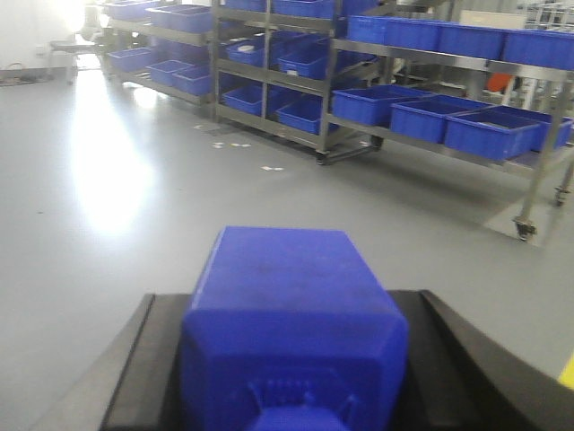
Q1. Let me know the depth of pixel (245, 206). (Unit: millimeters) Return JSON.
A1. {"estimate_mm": 2480}

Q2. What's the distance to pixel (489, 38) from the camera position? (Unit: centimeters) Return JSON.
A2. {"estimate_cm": 219}

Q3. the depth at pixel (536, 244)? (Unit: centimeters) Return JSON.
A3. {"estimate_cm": 225}

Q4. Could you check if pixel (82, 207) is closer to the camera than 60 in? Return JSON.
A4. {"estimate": false}

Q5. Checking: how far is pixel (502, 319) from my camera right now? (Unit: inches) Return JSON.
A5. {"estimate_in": 67}

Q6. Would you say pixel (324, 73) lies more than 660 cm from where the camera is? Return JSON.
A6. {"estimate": false}

